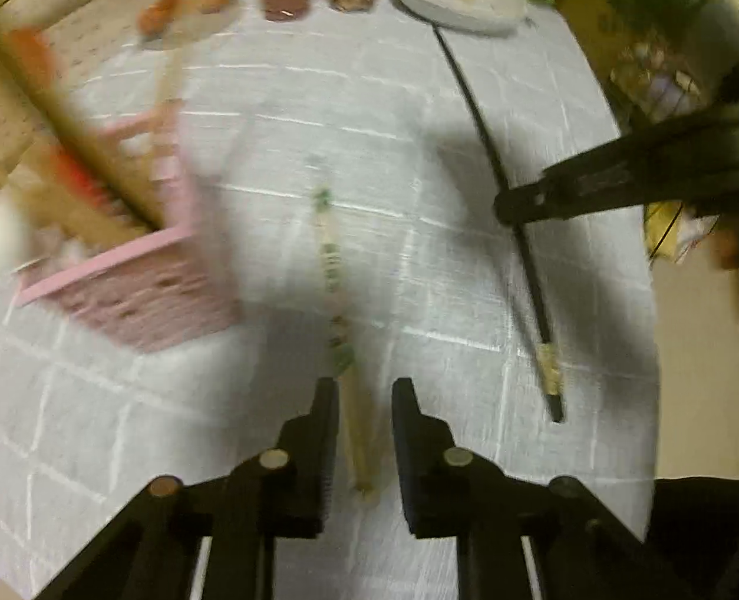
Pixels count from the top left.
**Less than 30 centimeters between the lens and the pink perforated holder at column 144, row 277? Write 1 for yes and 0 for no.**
1

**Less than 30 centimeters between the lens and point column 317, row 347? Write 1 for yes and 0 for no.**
1

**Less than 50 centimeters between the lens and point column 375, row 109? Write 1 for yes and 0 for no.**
1

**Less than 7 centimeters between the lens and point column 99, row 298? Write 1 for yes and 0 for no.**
0

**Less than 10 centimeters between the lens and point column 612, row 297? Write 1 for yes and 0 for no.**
0

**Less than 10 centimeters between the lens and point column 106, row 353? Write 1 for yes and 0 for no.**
0

